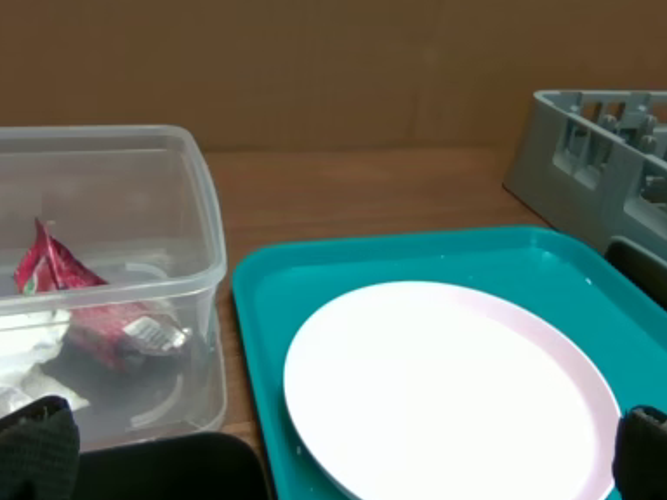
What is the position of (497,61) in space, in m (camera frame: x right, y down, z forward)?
(0.192, -0.221, 0.648)

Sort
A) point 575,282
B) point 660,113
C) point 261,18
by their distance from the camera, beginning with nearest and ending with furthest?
1. point 575,282
2. point 261,18
3. point 660,113

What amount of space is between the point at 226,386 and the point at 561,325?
24.0 cm

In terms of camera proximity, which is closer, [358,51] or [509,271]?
[509,271]

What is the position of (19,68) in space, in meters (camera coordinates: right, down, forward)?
(-0.288, -0.167, 0.518)

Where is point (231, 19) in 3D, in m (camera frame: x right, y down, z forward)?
(-0.099, -0.224, 0.542)

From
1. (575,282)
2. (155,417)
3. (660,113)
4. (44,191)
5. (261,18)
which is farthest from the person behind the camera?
(660,113)

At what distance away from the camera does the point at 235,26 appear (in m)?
0.546

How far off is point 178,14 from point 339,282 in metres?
0.307

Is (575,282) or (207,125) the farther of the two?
(207,125)

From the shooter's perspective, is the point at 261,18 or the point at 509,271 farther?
the point at 261,18

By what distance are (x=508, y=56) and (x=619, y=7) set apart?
153mm

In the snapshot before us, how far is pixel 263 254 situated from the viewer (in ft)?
1.375

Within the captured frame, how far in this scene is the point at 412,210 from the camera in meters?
0.540

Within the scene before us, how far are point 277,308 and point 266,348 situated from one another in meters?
0.041

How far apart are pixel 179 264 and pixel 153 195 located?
0.052 metres

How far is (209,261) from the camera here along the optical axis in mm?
262

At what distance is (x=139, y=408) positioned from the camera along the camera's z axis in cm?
27.8

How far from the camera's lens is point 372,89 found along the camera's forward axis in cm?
62.2

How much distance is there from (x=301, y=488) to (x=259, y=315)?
0.133 m

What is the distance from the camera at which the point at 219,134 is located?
602mm

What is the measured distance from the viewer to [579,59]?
2.227 ft

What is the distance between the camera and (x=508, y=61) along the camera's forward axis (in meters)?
0.651
